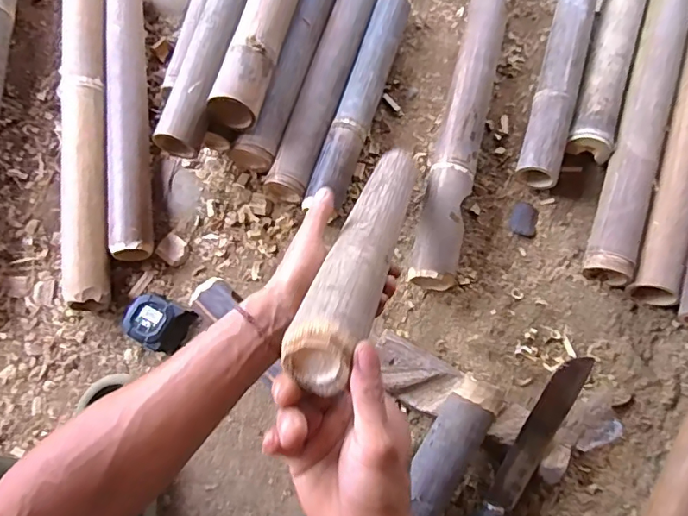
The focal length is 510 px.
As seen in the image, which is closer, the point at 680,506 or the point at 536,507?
the point at 680,506

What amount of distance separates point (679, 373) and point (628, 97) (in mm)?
401

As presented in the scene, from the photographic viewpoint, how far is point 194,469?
2.155ft

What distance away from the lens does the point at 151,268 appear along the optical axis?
741mm

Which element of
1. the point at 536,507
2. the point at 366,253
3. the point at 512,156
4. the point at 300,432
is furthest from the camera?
the point at 512,156

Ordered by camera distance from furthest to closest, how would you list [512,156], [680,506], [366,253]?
[512,156], [680,506], [366,253]

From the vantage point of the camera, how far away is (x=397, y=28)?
78.9 centimetres

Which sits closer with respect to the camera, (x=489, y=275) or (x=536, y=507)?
(x=536, y=507)

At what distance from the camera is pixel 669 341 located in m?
0.682

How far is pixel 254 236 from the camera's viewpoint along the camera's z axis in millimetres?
748

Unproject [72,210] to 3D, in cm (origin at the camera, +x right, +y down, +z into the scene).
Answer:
(-37.4, -6.4, 71.1)

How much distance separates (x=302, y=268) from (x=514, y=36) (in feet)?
2.104

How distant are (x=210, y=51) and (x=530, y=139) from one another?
0.466 meters

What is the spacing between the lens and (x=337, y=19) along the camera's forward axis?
2.603 ft

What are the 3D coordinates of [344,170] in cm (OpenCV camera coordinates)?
(0.2, -12.4, 73.1)

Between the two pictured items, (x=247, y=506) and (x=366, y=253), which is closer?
(x=366, y=253)

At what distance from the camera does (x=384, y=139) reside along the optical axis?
0.797m

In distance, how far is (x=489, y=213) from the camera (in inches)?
30.07

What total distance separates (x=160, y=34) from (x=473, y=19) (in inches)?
20.16

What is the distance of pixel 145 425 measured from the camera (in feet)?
1.183

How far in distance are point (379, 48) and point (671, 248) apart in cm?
49.5

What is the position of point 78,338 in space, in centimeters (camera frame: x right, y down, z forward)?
(-37.0, 11.4, 71.1)

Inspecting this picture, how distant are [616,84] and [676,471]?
53.8 cm
